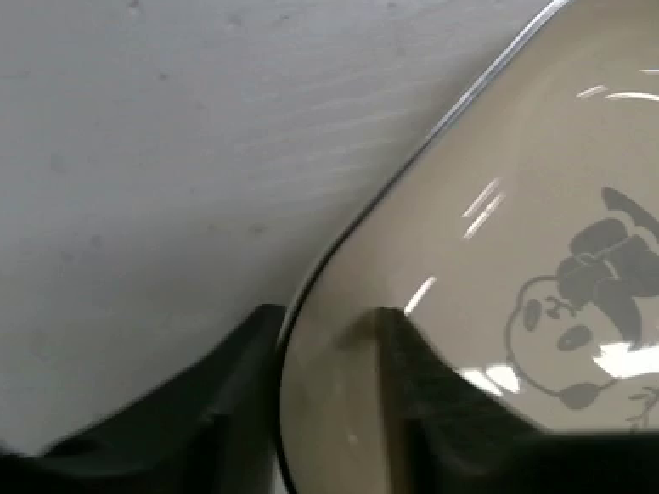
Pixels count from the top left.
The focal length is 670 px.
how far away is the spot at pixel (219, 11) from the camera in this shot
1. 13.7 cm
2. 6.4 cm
1
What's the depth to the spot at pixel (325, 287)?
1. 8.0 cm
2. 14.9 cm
2
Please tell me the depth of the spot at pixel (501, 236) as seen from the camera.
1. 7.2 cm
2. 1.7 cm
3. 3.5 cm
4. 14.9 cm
4
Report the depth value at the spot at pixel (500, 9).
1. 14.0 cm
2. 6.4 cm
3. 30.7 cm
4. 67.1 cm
1
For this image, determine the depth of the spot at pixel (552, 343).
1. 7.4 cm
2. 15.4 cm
2
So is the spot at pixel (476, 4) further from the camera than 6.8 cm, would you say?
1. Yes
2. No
1
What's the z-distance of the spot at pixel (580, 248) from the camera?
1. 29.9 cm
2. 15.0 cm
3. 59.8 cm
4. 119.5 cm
2
